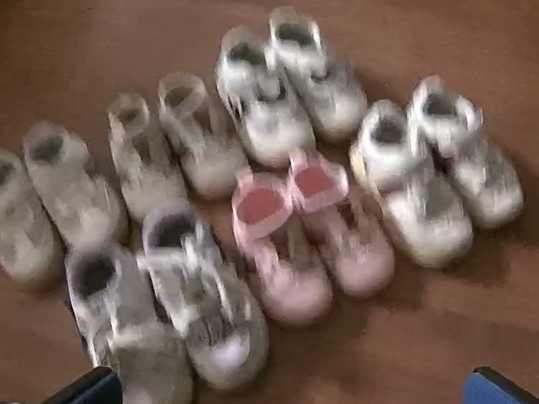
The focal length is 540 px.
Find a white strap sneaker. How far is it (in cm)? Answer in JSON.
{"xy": [450, 123], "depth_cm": 49.6}
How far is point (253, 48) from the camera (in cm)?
55.0
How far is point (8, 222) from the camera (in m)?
0.486
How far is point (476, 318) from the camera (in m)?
0.488
